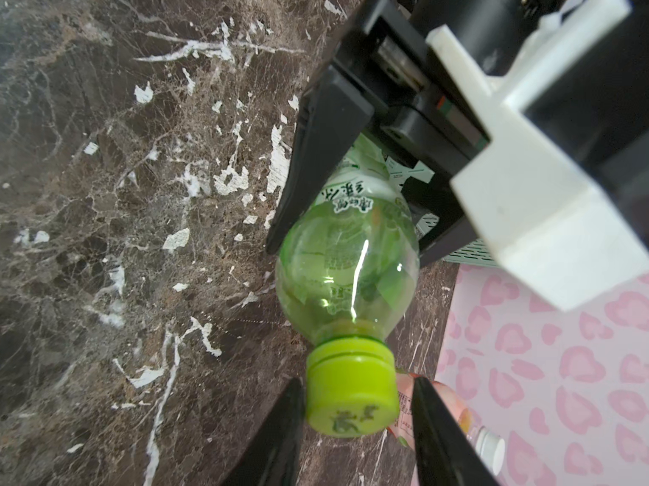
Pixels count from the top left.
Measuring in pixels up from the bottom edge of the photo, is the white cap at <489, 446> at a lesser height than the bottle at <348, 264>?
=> Yes.
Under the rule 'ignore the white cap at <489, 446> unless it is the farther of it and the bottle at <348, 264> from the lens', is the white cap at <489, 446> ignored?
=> No.
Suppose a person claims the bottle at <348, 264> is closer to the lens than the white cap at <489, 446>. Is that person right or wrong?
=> Right.
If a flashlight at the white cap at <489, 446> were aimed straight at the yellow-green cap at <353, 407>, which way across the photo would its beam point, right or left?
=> Left.
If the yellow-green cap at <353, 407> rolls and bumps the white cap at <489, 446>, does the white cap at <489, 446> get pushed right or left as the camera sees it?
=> Right.
